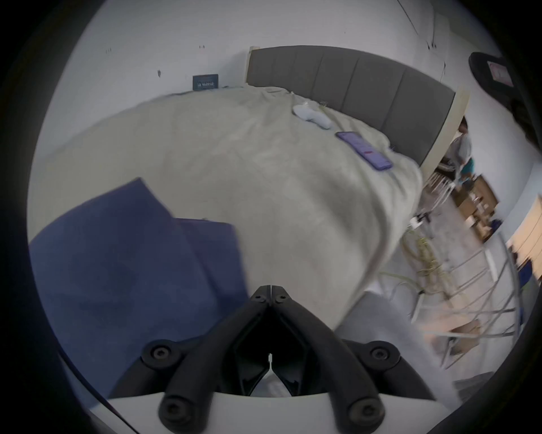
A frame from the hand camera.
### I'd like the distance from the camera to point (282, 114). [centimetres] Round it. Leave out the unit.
35

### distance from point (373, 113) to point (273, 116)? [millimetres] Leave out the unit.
318

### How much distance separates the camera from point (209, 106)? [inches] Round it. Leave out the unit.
13

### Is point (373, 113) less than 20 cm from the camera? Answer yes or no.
no

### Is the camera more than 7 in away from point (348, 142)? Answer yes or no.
yes

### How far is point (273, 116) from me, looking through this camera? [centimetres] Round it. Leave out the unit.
33

